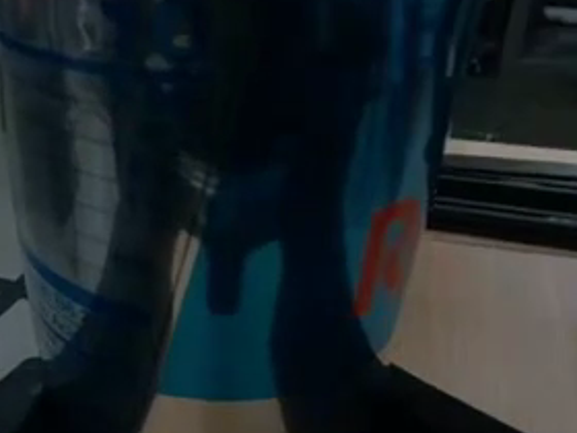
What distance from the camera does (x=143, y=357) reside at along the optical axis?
7.5cm

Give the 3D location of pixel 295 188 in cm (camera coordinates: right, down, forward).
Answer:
(0.0, -0.3, 6.9)

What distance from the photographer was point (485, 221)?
1.820 feet

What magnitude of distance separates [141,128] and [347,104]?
0.020 metres

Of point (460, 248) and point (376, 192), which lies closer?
point (376, 192)

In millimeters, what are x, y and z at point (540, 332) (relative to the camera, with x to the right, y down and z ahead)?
(71, 34, 210)

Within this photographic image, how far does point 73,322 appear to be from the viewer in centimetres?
7.6

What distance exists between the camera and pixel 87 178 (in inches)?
2.63

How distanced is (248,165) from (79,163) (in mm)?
17

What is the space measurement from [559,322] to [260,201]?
0.171 metres

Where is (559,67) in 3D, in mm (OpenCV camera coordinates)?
(861, -480, 2470)

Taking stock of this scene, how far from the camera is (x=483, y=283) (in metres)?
0.232

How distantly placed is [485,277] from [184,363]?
177 mm

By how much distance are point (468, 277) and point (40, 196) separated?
18.6cm

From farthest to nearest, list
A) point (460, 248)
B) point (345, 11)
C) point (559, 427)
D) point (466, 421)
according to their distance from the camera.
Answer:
point (460, 248)
point (559, 427)
point (466, 421)
point (345, 11)

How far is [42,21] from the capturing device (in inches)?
2.42

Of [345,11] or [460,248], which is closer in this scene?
[345,11]

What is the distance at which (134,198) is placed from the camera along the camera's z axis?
67 mm

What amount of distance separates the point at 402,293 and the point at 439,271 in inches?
5.98

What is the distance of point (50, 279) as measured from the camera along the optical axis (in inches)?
2.98

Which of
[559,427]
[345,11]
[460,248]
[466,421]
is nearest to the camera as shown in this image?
[345,11]

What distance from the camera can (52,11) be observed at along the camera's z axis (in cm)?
6.1

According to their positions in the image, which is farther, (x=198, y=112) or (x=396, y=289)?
(x=396, y=289)
